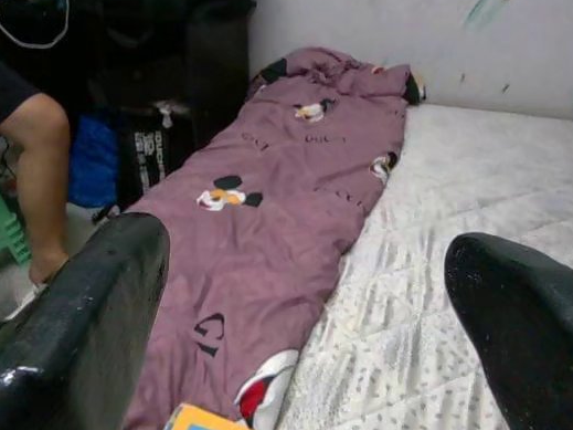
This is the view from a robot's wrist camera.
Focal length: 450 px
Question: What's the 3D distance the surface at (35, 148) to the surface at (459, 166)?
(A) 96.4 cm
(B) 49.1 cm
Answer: A

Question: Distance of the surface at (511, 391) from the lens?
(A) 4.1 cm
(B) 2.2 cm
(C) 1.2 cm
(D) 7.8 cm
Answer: D

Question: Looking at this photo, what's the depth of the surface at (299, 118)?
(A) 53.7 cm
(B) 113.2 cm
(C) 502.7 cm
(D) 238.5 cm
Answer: B

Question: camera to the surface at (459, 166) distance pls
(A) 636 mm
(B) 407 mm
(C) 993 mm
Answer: C

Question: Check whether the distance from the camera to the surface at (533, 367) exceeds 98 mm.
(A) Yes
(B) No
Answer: B

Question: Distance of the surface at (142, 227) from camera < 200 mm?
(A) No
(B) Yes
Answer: B

